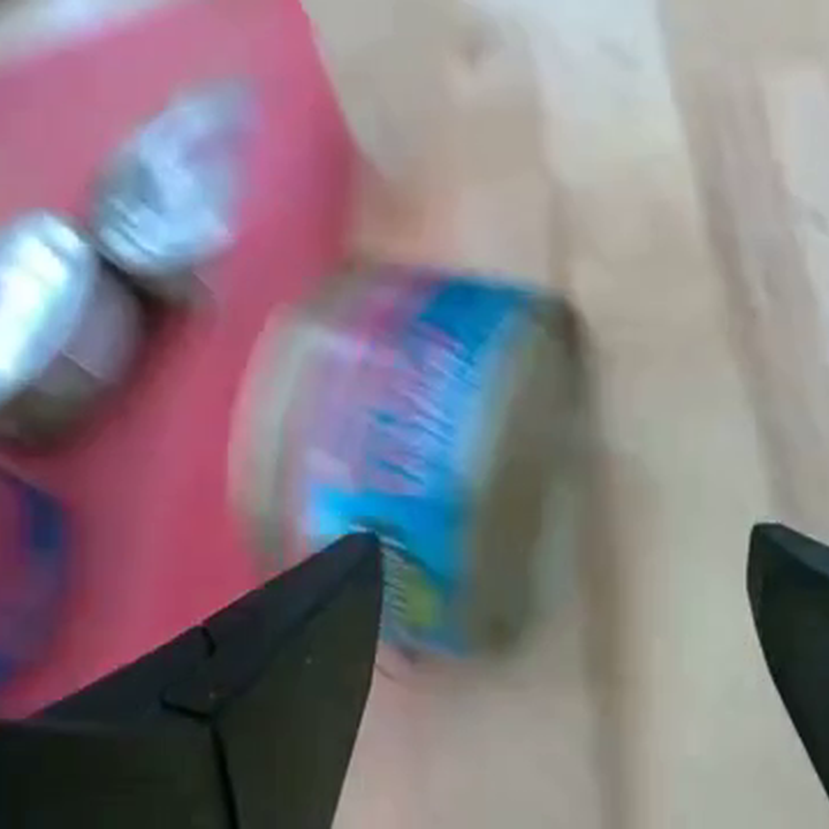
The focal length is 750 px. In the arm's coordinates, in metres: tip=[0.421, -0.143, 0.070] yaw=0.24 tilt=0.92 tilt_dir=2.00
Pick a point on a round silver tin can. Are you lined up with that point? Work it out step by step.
Round silver tin can: at (17, 335)
Spot straight below the gripper: (616, 670)
Offset right in the image ≈ -0.180 m
Offset up in the image ≈ 0.109 m
Image right, in the arm's axes = (cos(yaw), sin(yaw)) = (cos(0.24), sin(0.24)) = (0.971, 0.238)
Image up, in the arm's axes = (-sin(yaw), cos(yaw)) = (-0.238, 0.971)
Move = offset right × image right + offset up × image up = -0.180 × (0.971, 0.238) + 0.109 × (-0.238, 0.971) = (-0.201, 0.063) m
Target = tip + move = (0.421, -0.143) + (-0.201, 0.063) = (0.220, -0.080) m
Distance to move = √((-0.201)² + 0.063²) = 0.211 m
Lined up (within 0.02 m)? 0.211 ≥ 0.02, so no
